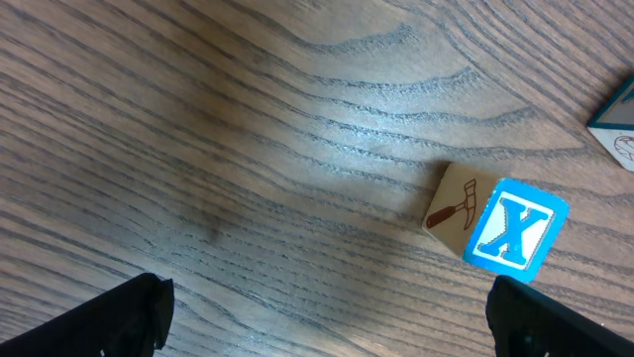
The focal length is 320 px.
**Question:** Sideways adjustment for the wooden cube @ <493, 218>? Use centimetres.
**Answer:** 5.8 cm to the right

**Question:** To center the gripper on the hammer, go left or right?
**Answer:** Right

**Question:** From the hand camera, give the hammer's vertical offset from the gripper centerline. Use centimetres.
**Answer:** 0.5 cm up

**Question:** Tell me whether the wooden cube @ <493, 218> is above or below the gripper axis in the wrist view, and how far. Use centimetres.
**Answer:** 1.5 cm up

